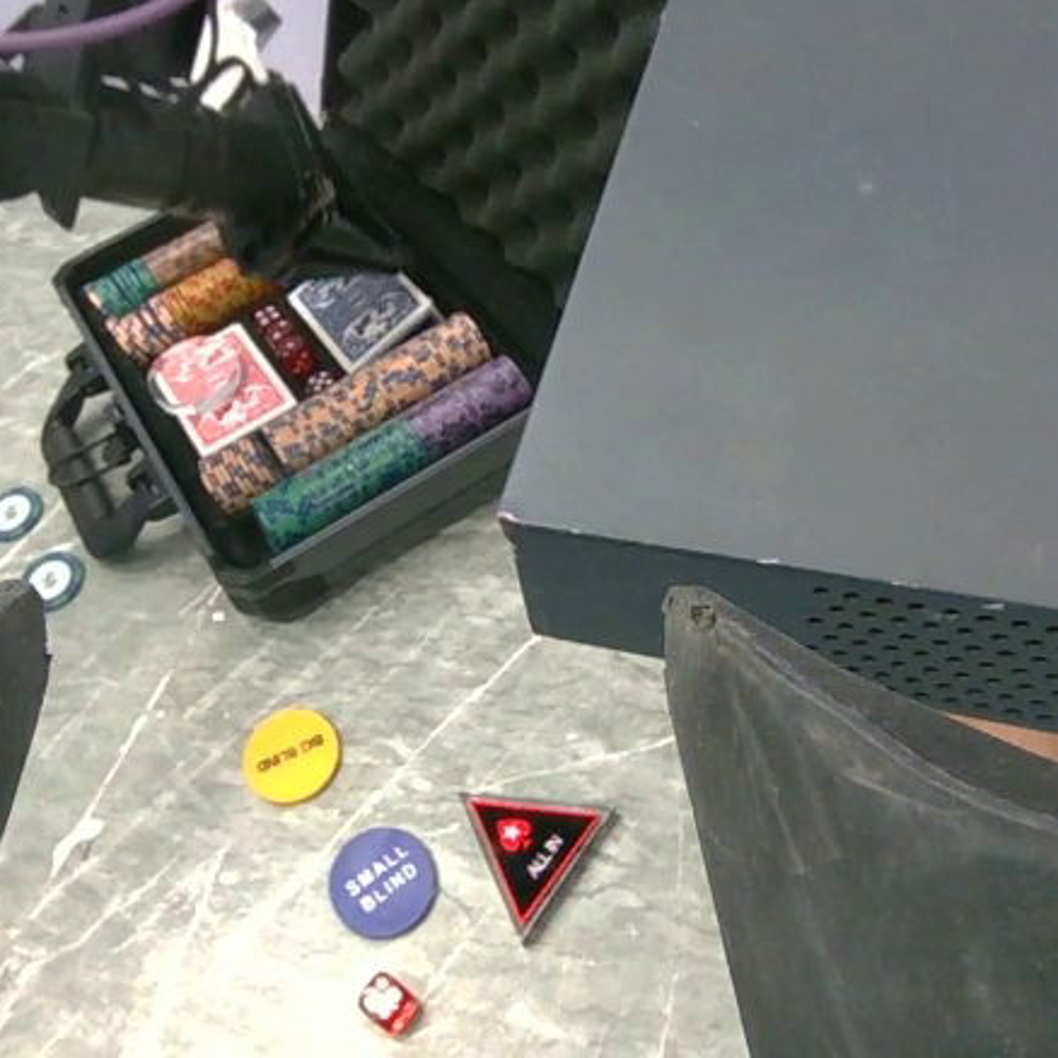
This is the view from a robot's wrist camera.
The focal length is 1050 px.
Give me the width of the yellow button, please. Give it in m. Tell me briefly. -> Looks like 0.047 m.
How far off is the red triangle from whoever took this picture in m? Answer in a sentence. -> The camera is 0.458 m from the red triangle.
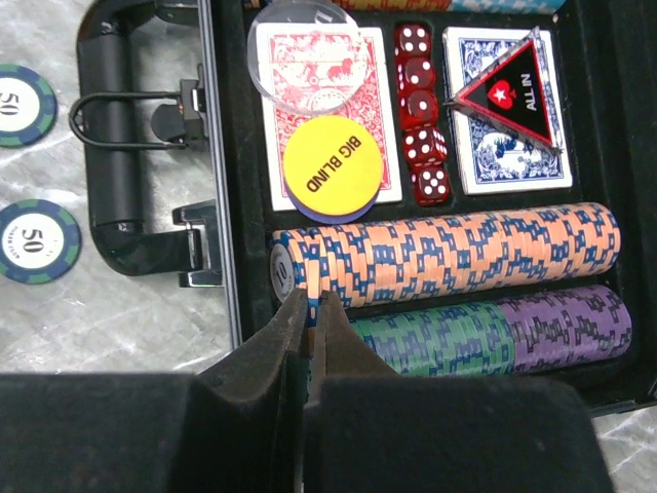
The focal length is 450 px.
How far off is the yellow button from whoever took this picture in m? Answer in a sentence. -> The camera is 0.208 m from the yellow button.
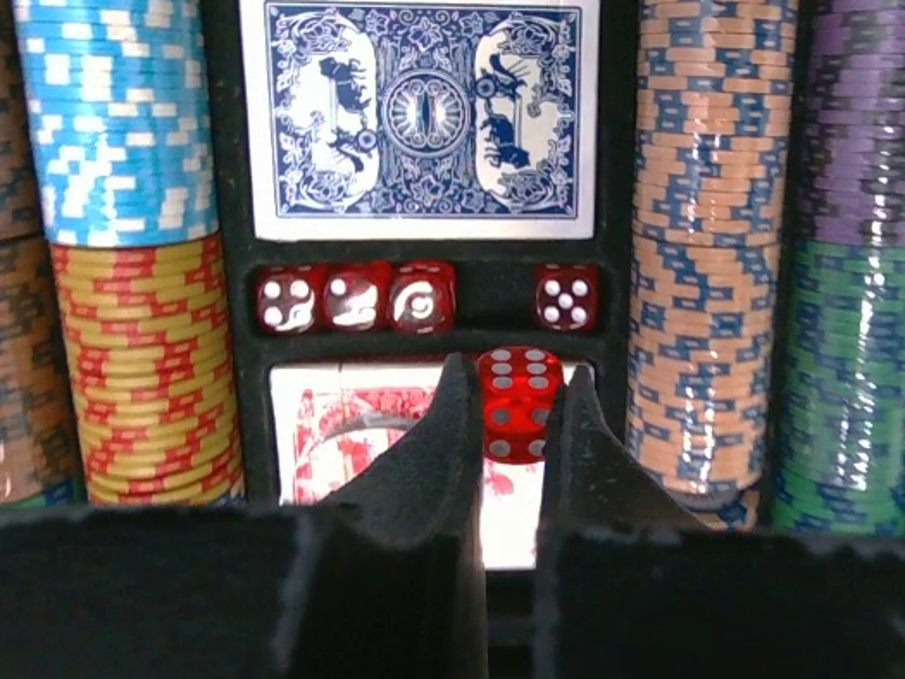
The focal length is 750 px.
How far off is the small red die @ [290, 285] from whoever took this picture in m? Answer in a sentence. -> The camera is 0.202 m from the small red die @ [290, 285].
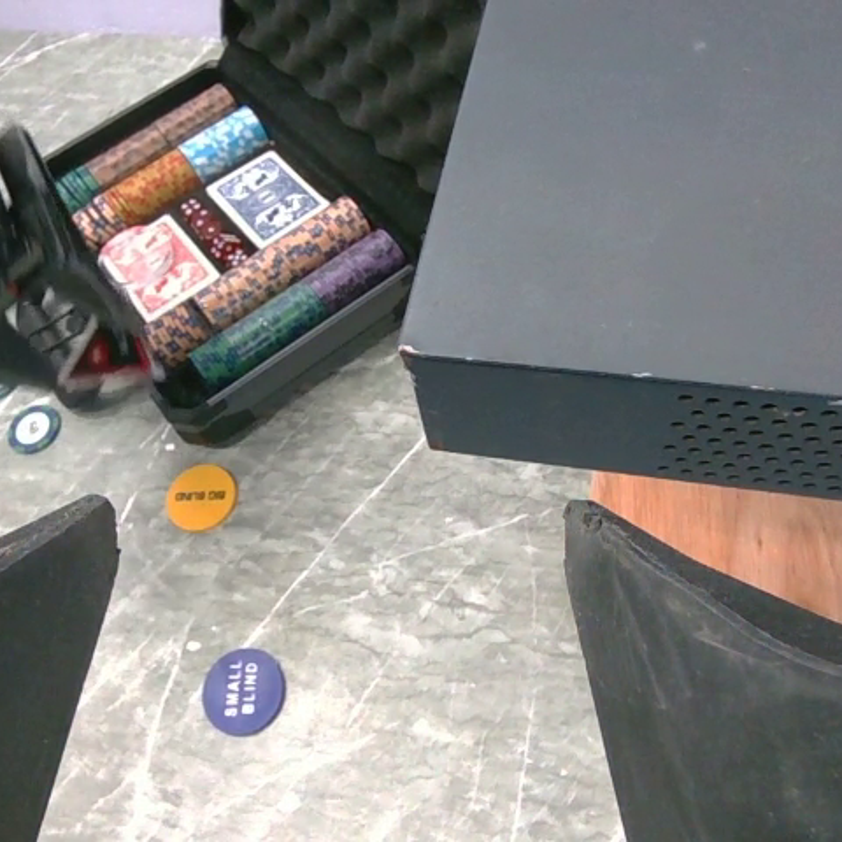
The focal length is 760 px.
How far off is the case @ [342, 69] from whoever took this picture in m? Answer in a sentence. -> The camera is 0.564 m from the case @ [342, 69].
